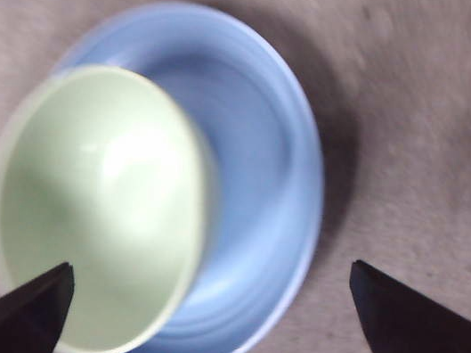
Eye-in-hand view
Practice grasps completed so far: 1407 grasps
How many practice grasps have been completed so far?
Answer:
So far, 1407 grasps have been completed.
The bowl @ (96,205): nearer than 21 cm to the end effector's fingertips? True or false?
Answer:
true
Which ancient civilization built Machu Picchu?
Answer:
The Inca
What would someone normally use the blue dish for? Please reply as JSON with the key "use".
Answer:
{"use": "holding or serving food"}
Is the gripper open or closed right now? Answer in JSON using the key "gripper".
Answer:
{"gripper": "open"}
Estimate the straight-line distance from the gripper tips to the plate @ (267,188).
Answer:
9.5 cm
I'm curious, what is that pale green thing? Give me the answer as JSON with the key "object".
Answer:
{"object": "a hollow, round-rimmed container, like a cup or bowl"}
